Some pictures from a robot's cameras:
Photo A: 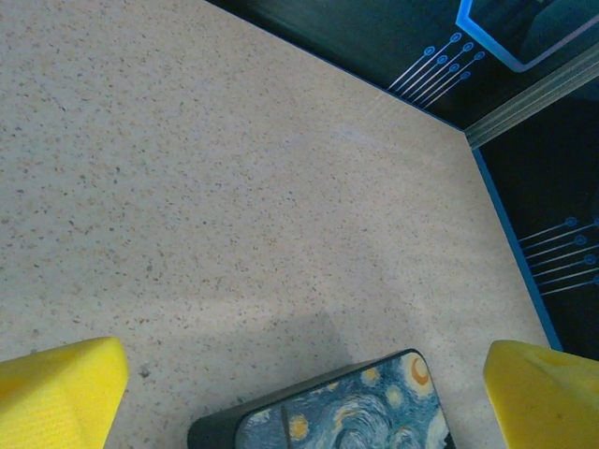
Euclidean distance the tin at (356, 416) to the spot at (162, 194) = 221 millimetres
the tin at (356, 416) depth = 230 millimetres
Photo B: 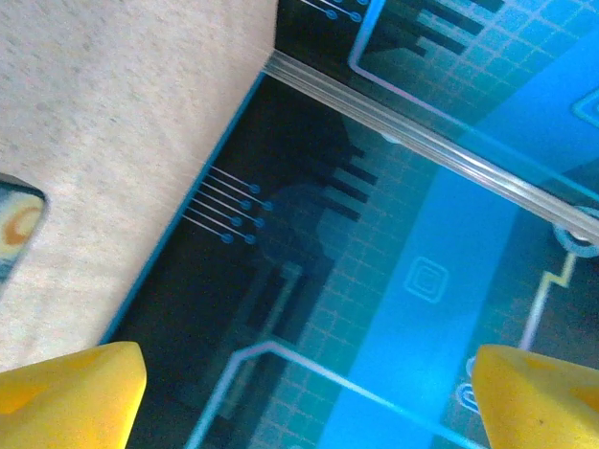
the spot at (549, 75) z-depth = 523 millimetres
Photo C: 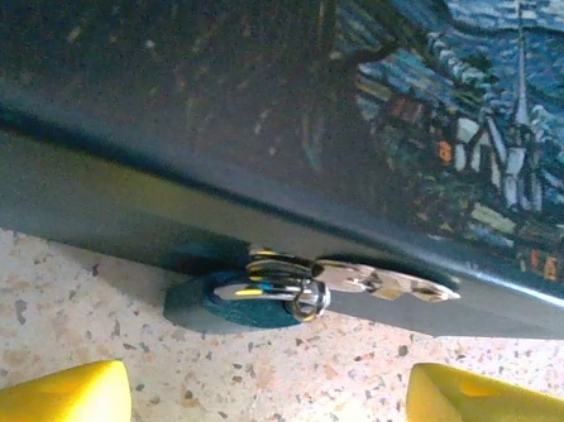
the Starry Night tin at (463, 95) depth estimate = 68 millimetres
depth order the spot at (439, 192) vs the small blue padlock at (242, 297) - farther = the small blue padlock at (242, 297)
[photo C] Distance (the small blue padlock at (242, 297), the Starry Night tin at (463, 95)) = 52 millimetres
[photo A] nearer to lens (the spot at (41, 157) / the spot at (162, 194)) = the spot at (41, 157)
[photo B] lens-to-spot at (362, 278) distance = 720 millimetres
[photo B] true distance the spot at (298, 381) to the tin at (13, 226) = 594 millimetres
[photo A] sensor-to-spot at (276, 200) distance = 373 millimetres
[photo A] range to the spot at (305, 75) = 504 millimetres
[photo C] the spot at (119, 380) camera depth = 88 millimetres
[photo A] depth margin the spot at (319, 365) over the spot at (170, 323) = 58 millimetres
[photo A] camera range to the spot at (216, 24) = 435 millimetres
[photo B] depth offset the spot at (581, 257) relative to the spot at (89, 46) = 510 millimetres
